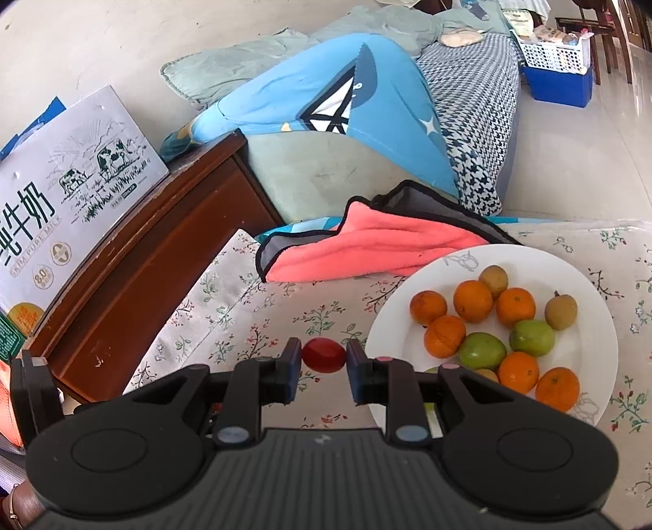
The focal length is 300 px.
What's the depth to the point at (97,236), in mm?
approx. 335 millimeters
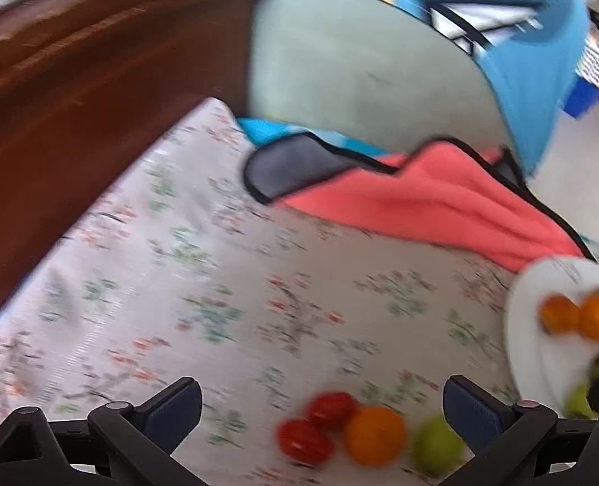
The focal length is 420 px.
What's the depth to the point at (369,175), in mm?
approx. 301 millimeters
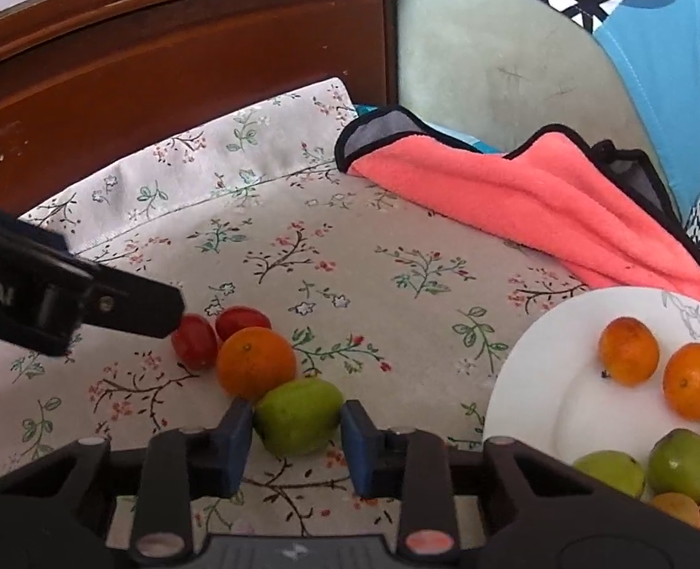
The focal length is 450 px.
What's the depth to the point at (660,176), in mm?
approx. 270 millimeters
